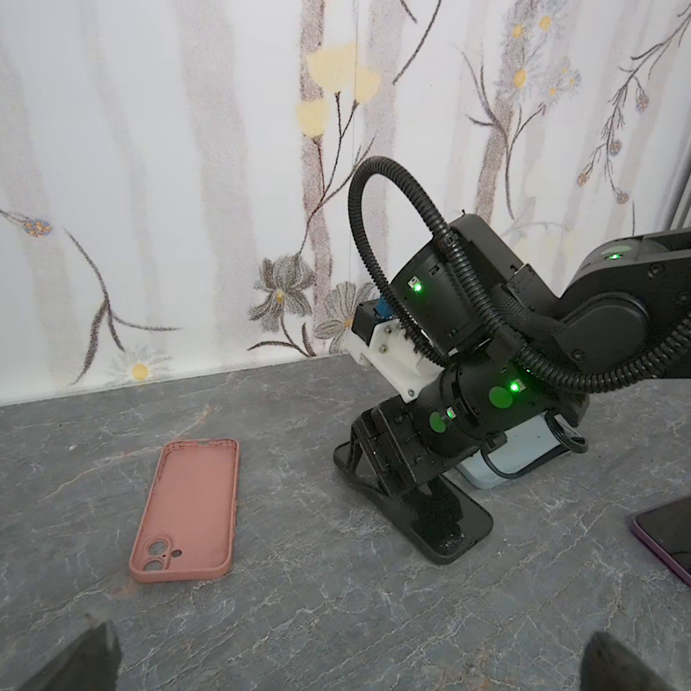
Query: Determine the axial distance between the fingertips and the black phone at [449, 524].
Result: Something like 9.5 inches.
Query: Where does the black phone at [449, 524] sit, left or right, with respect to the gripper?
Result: Going by the photo, right.
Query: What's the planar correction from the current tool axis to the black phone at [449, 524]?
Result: Shift 3.5 inches right and 7.5 inches down.
